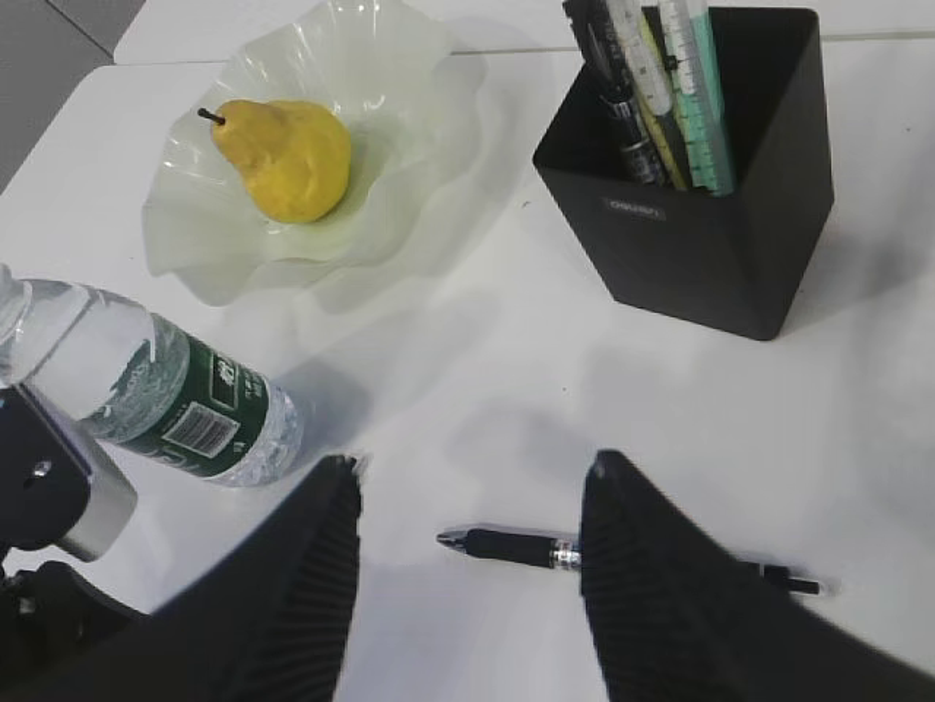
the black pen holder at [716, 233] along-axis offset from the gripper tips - 11.7 cm.
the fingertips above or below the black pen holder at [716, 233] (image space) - Below.
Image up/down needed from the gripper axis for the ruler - Up.
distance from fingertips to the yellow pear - 33.0 cm.
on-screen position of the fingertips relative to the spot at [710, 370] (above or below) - Below.
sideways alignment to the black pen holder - 8.2 cm right.
